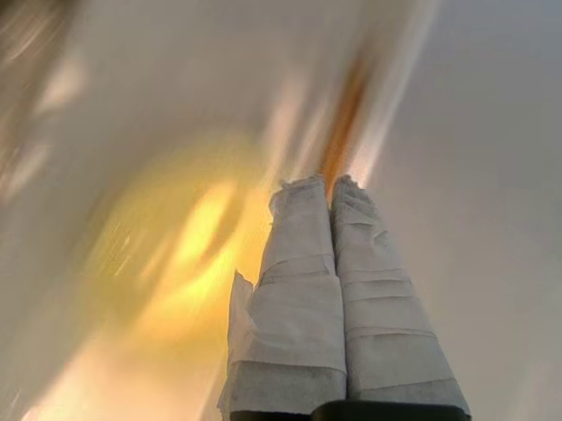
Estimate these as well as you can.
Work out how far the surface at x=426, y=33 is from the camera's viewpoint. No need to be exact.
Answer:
about 292 mm
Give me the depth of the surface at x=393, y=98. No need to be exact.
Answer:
about 295 mm
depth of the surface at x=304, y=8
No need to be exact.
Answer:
about 282 mm
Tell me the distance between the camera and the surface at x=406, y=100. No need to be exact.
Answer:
about 296 mm
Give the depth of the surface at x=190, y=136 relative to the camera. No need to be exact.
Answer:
about 262 mm
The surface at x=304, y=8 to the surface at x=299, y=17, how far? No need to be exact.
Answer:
about 8 mm
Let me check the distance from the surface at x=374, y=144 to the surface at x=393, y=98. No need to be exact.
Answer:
about 33 mm
